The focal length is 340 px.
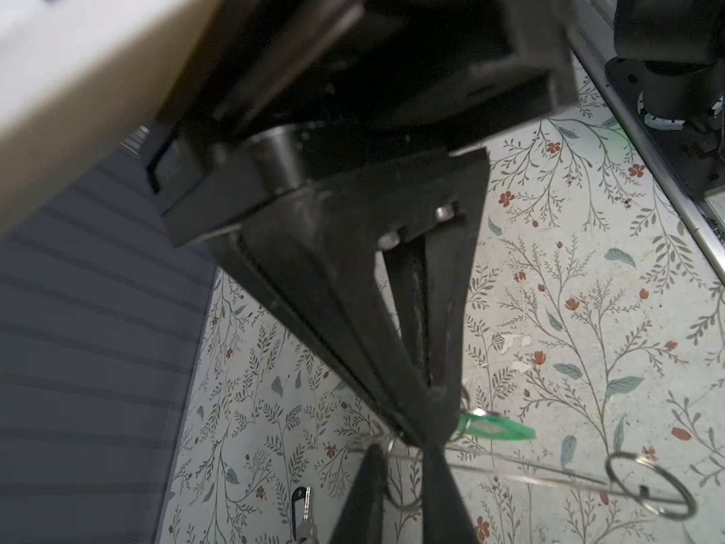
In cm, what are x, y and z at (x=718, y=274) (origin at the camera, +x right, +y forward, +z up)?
(29.1, 24.6, -0.2)

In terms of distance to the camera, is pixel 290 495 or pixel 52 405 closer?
pixel 290 495

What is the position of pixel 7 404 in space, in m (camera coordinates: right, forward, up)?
(-0.431, 0.478, -0.151)

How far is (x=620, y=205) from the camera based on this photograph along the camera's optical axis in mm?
308

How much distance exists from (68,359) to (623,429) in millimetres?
680

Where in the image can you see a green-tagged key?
(494,430)

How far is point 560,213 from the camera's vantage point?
34.3 centimetres

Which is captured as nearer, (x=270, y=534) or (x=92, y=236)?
(x=270, y=534)

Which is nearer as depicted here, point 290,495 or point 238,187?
point 238,187

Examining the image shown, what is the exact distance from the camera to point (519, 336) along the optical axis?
320 millimetres

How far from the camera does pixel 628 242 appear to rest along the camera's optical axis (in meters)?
0.293

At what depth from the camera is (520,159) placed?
1.310ft

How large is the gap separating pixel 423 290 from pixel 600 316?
0.886 feet

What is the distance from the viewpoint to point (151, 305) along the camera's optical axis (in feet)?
2.135

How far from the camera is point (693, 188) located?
0.874 ft

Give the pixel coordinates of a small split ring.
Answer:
[399,489]

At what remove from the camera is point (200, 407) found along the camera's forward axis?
1.914 ft

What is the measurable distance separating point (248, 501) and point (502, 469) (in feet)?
1.056

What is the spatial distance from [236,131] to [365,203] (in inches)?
1.15
